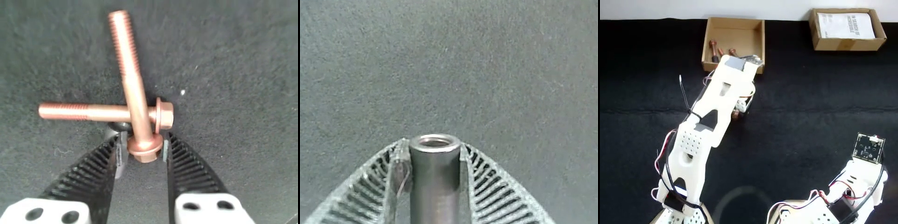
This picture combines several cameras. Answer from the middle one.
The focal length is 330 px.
1. Which lies at the greater depth: the point at (389, 51) or the dark metal sleeve @ (435, 185)?
the point at (389, 51)
2. I want to know how far the point at (421, 67) is from the camera. Use centimeters.
24.5 cm
3. Estimate depth: the point at (543, 122). Use centimeters.
28.4 cm
4. From the camera, how far is the point at (321, 43)? Use centimeters.
21.4 cm
5. Tell me how far it is between the point at (408, 46) and the dark metal sleeve @ (435, 185). Use centimeters.
14.4 cm
